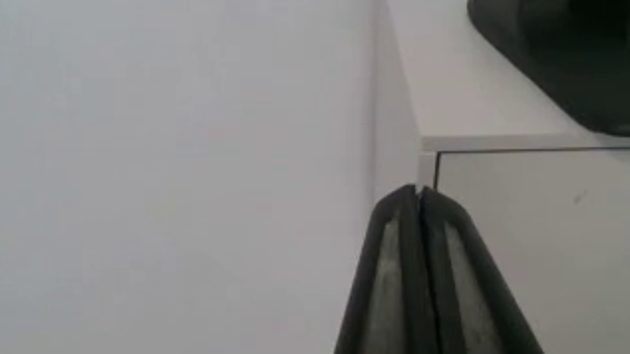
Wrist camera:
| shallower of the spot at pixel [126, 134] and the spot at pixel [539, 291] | spot at pixel [539, 291] |
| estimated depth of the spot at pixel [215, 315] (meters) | 0.714 |
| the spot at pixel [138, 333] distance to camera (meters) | 0.729 |
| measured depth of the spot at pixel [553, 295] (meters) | 0.358 |
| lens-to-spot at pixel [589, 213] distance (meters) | 0.324 |
